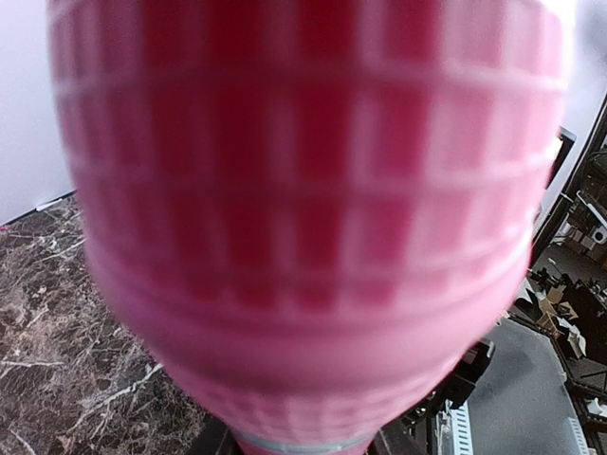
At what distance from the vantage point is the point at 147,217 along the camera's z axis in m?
0.043

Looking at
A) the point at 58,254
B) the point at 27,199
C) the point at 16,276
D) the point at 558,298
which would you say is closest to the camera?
the point at 16,276

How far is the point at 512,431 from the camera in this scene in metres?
0.400

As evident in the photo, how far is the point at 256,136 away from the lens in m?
0.036

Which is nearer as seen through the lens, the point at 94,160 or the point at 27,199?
the point at 94,160

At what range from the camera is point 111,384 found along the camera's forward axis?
29.6cm

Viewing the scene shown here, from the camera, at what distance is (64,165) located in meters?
0.539

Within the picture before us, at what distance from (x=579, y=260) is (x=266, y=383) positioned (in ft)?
17.693

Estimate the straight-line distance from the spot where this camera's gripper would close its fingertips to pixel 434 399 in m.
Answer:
0.120

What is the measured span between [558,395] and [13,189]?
120.3 centimetres

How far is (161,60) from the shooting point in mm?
34

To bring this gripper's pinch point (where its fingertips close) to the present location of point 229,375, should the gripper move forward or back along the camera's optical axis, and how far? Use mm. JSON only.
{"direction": "back", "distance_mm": 42}

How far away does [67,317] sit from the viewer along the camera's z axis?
340 millimetres

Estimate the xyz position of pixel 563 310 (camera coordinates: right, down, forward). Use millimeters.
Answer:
(2836, 861, 2548)

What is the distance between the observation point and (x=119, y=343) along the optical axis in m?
0.346

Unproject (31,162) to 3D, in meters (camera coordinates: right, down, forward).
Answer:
(-0.480, -0.121, 0.449)

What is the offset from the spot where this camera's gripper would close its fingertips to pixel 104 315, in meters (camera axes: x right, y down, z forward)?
(-0.255, 0.060, 0.278)

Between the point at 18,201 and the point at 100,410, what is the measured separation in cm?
43.0

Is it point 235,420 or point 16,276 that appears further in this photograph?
point 16,276

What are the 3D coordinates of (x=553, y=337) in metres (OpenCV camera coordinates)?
(0.790, 0.334, 0.739)

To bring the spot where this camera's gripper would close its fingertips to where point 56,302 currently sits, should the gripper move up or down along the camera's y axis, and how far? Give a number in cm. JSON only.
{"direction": "down", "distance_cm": 4.5}

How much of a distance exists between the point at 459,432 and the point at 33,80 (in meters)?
0.878

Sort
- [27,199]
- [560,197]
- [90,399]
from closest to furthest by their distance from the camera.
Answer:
[90,399], [27,199], [560,197]

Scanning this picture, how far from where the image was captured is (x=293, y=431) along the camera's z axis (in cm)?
5.7

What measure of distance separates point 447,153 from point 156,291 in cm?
4.7

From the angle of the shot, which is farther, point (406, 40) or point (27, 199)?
point (27, 199)
